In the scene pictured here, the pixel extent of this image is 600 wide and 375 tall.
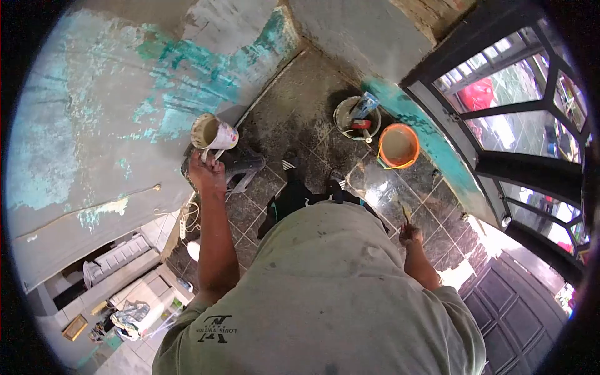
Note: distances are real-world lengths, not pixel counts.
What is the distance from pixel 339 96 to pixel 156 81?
3.782 feet

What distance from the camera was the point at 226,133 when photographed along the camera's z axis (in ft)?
1.453

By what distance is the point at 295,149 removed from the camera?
4.569ft

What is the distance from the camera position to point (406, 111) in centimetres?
96.1

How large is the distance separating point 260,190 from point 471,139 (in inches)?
60.30

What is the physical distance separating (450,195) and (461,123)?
0.834 meters

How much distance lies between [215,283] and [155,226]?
206.8 centimetres

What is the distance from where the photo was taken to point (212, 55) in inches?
26.08

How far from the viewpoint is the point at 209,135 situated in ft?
1.525

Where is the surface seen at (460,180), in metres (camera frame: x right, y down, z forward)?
(1.144, -0.068, 1.030)

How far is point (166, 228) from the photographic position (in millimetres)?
1744

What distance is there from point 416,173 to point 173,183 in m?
1.855

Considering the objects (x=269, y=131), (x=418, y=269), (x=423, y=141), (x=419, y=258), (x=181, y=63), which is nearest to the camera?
(x=418, y=269)

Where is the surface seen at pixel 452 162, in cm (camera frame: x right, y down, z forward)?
(98.3, -17.4, 95.6)

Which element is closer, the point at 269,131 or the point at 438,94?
the point at 438,94

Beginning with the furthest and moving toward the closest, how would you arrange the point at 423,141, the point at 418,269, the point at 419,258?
1. the point at 423,141
2. the point at 419,258
3. the point at 418,269

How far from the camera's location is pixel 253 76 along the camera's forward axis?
106.7 centimetres

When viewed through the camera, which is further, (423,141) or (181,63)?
(423,141)

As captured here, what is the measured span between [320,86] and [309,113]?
0.228 m

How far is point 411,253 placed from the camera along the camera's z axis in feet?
1.778

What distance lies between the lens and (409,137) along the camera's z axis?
3.479 ft

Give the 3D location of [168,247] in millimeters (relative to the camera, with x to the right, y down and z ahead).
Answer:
(-1600, 698, 1849)
